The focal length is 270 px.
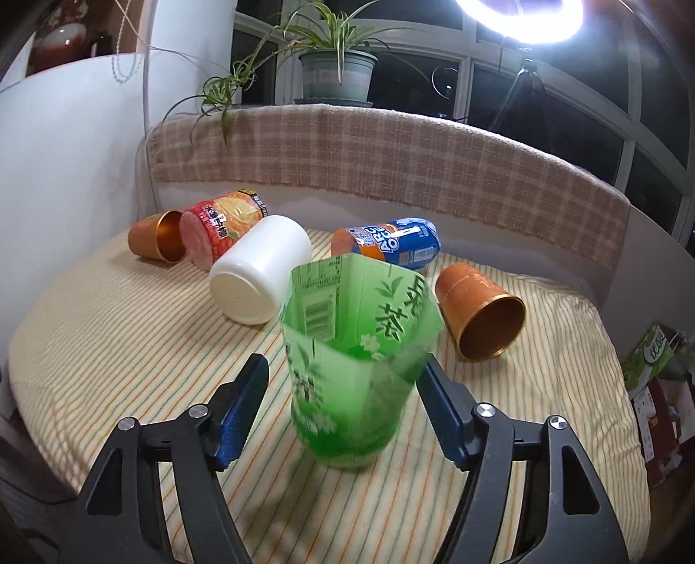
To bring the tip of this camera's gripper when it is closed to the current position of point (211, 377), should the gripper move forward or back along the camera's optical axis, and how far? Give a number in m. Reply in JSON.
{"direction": "forward", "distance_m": 0.054}

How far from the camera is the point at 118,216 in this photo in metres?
0.399

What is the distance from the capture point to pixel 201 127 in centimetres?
35.9

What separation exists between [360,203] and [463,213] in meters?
0.149

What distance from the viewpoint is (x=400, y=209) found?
364 mm

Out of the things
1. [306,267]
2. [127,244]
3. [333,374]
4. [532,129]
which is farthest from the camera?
[532,129]

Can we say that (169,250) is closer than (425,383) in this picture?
No

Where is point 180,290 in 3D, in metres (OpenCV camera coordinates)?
(-0.185, 0.002, 0.265)

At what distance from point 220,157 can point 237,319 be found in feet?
1.059

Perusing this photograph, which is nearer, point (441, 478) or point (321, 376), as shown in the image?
point (321, 376)

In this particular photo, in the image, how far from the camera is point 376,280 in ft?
0.406

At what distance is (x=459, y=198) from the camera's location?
1.072 feet

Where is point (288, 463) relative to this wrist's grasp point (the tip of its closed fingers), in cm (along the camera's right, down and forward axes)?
(-3.5, 7.3, 1.0)

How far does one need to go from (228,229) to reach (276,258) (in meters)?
0.097

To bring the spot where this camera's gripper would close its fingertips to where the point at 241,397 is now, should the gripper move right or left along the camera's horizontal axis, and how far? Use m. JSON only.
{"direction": "left", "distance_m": 0.036}

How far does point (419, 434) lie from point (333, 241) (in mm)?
209

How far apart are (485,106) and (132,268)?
46.42 inches

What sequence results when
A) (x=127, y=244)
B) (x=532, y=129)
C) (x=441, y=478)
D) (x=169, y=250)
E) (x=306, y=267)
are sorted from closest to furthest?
(x=306, y=267) → (x=441, y=478) → (x=169, y=250) → (x=127, y=244) → (x=532, y=129)

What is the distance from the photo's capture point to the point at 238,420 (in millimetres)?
77

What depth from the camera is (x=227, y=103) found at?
31.0cm

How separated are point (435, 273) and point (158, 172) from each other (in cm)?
57.7

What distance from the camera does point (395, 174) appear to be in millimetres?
336

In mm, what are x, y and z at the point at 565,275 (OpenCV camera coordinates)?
(370, -22, 330)

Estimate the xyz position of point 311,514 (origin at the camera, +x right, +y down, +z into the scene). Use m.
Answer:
(-0.018, 0.130, 0.112)

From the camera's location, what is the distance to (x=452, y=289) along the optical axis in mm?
228

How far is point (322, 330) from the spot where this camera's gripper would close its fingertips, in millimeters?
19

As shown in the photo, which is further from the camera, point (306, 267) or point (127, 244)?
point (127, 244)
